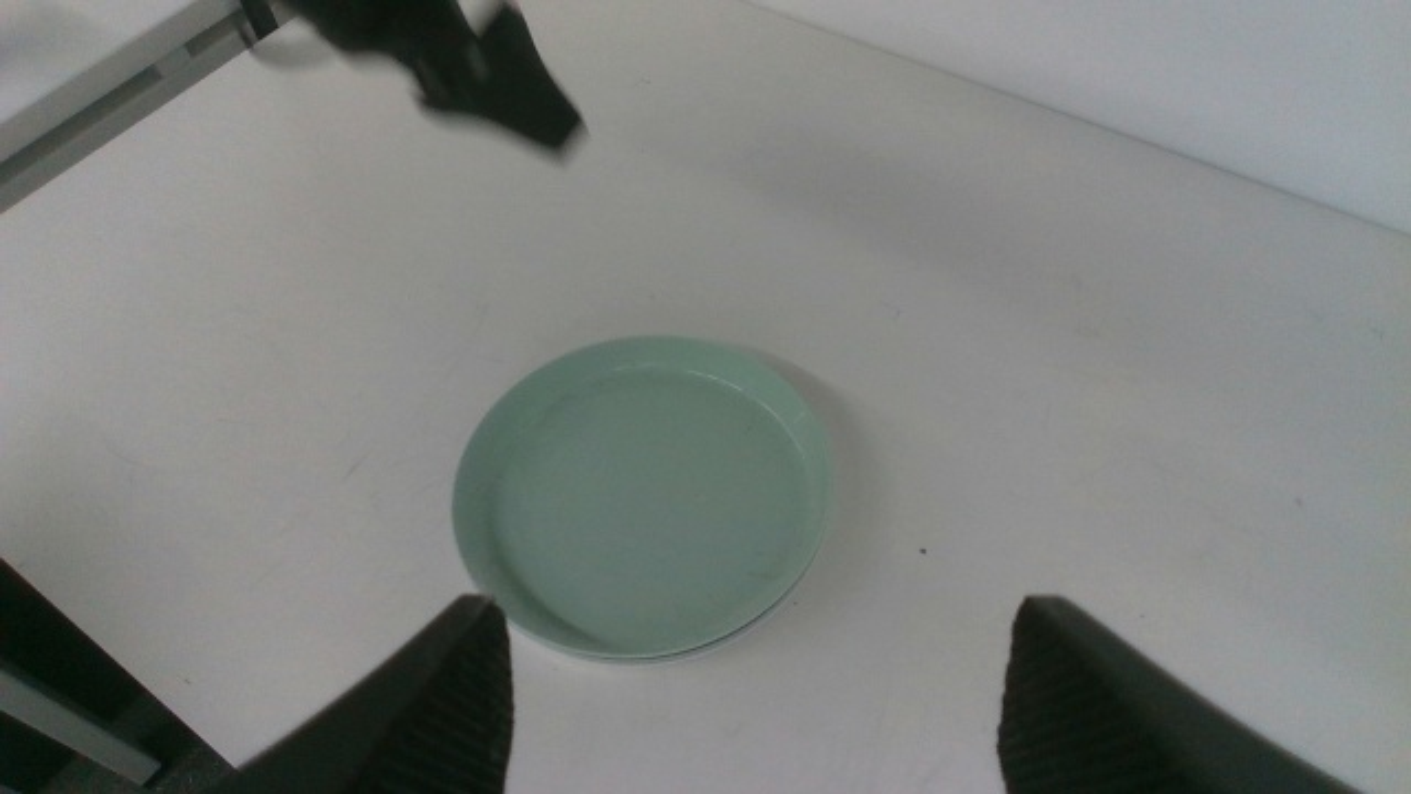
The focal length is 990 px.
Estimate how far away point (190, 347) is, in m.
0.594
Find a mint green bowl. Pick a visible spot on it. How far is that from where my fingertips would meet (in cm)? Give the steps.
Where the fingertips would meet: pixel (752, 671), depth ≈ 11.9 cm
Mint green bowl: pixel (644, 477), depth ≈ 51.0 cm
Forward = object depth - fingertip depth = 51.0 - 11.9 = 39.1 cm
Right of the fingertips ≈ -3.1 cm
Down from the fingertips ≈ 0.7 cm
Straight-line distance = √(forward² + right² + down²) = √(39.1² + (-3.1)² + 0.7²) = 39.2 cm
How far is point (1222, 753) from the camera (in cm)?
8.1
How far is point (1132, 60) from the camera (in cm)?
61.4
